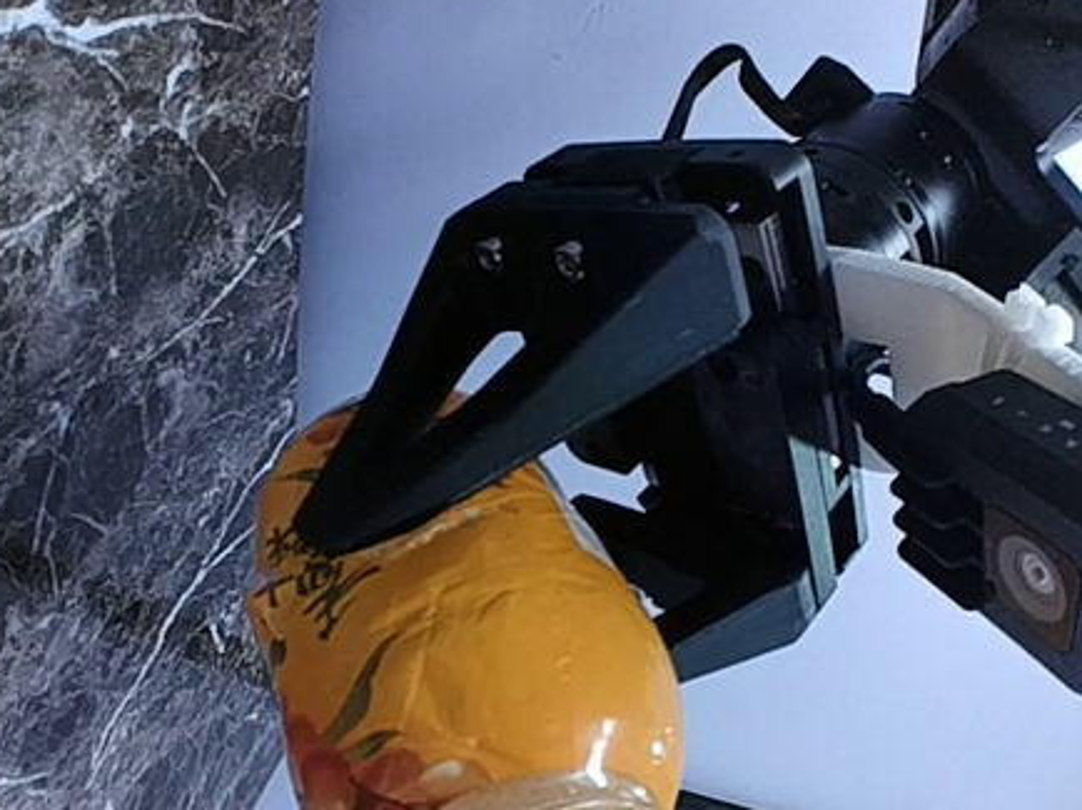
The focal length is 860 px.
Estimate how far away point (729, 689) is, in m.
0.74
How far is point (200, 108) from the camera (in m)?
0.34
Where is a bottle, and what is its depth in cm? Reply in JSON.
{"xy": [474, 679], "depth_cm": 10.6}
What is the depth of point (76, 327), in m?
0.32
